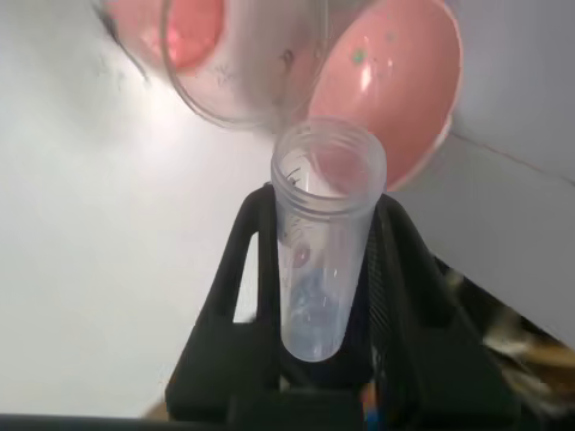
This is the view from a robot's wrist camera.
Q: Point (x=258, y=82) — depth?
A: Approximately 0.293 m.
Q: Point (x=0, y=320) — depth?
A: Approximately 0.275 m.
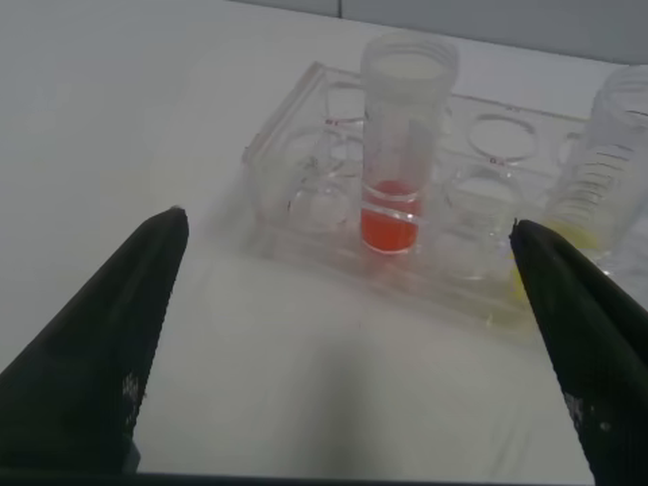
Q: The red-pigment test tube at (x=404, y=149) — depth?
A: Approximately 0.171 m.
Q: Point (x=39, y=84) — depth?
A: Approximately 0.358 m.
